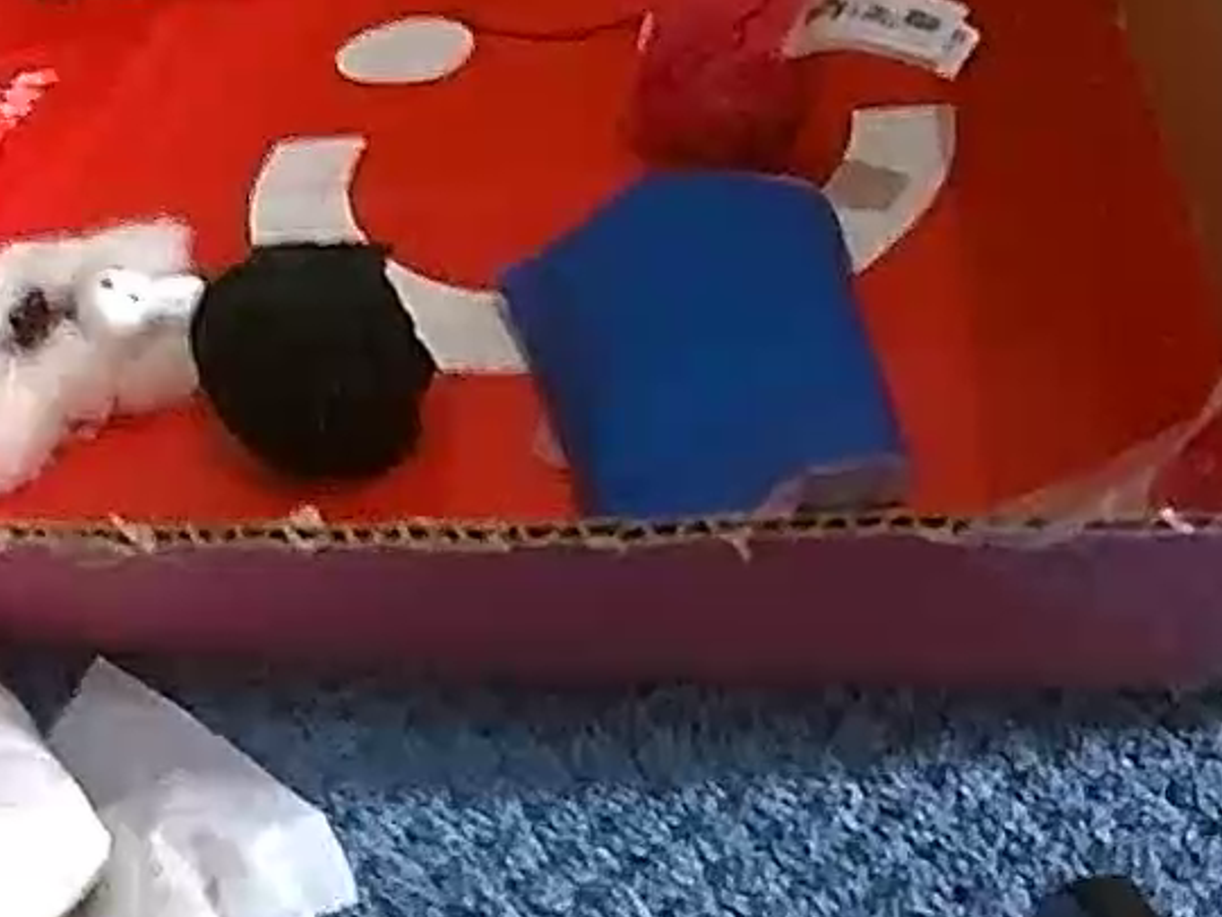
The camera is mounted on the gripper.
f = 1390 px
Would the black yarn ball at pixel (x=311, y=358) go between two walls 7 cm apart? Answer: yes
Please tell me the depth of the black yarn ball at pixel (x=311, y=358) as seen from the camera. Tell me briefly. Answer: The black yarn ball at pixel (x=311, y=358) sits 18.9 cm from the camera.
